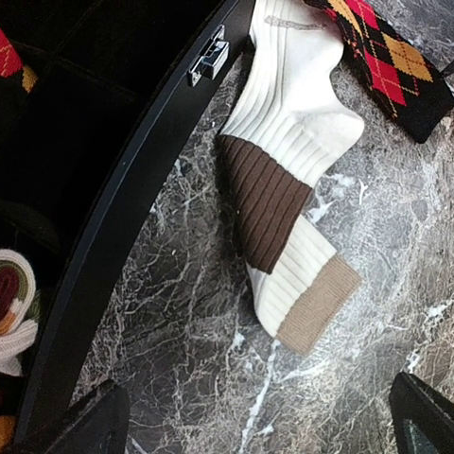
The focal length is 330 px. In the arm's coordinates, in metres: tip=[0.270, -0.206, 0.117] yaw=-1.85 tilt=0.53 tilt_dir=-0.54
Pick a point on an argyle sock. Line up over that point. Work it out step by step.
Argyle sock: pixel (405, 84)
Spot straight below the gripper: (234, 330)
Gap right in the image ≈ 0.135 m
Gap up in the image ≈ 0.176 m
Image right, in the arm's axes = (cos(yaw), sin(yaw)) = (cos(-1.85), sin(-1.85)) = (-0.276, -0.961)
Image up, in the arm's axes = (-sin(yaw), cos(yaw)) = (0.961, -0.276)
Move = gap right × image right + gap up × image up = 0.135 × (-0.276, -0.961) + 0.176 × (0.961, -0.276) = (0.132, -0.178) m
New position = tip + move = (0.270, -0.206) + (0.132, -0.178) = (0.402, -0.384) m
Distance to move = √(0.132² + (-0.178)²) = 0.222 m
Lined up before the move (within 0.02 m)? 0.222 ≥ 0.02, so no
